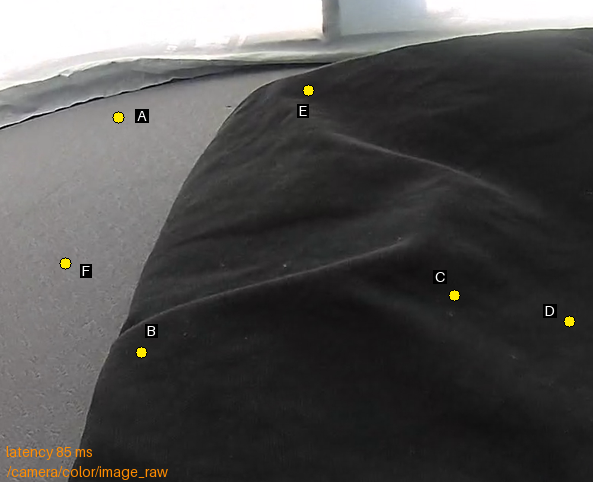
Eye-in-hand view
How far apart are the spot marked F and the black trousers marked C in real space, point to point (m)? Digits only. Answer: 0.208
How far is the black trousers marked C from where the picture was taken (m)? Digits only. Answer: 0.167
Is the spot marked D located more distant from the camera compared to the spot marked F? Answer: No
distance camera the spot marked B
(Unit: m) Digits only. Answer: 0.180
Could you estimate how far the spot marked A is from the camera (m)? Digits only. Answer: 0.440
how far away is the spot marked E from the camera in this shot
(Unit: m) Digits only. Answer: 0.248
